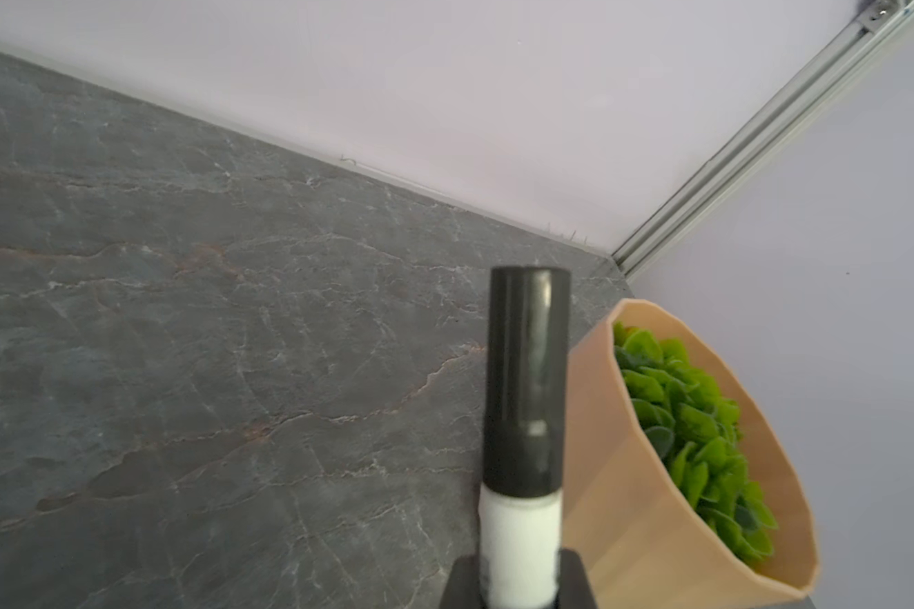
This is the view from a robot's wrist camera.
Query: Assuming x increases rightward, does the green plant have a smaller x-coordinate than the image's centre pixel?
Result: No
Query: When a scanner sweeps this picture from top to bottom, does it reach the green plant earlier than the glossy black cap at 529,290?
Result: No
Query: If the green plant were shoved sideways into the glossy black cap at 529,290, which side of the green plant would take the hit, right or left, as the camera sees it?
Result: Left
Query: Suppose a leash fixed at the camera lets a toy go as far as the glossy black cap at 529,290 at most. Could the toy get to the green plant?
Result: No
